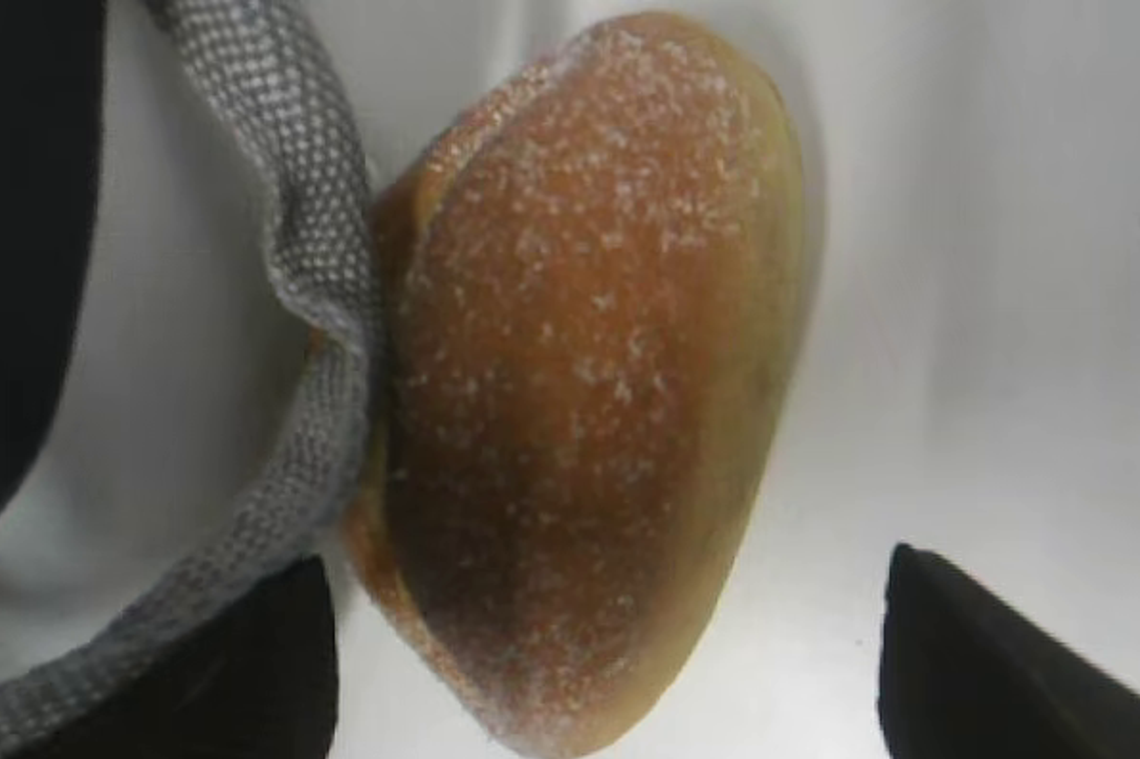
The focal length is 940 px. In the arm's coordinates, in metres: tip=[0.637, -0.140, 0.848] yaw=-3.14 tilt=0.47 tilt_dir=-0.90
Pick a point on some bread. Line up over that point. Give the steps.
Bread: at (572, 383)
Where the gripper would land: (629, 599)
Offset right in the image ≈ -0.006 m
Offset up in the image ≈ 0.030 m
Image right, in the arm's axes = (cos(yaw), sin(yaw)) = (cos(-3.14), sin(-3.14)) = (-1.000, -0.002)
Image up, in the arm's axes = (-sin(yaw), cos(yaw)) = (0.002, -1.000)
Move = offset right × image right + offset up × image up = -0.006 × (-1.000, -0.002) + 0.030 × (0.002, -1.000) = (0.006, -0.030) m
Goal = tip + move = (0.637, -0.140) + (0.006, -0.030) = (0.643, -0.170) m
Length of the move = √(0.006² + (-0.030)²) = 0.031 m
Lined up before the move (within 0.02 m)? 0.031 ≥ 0.02, so no
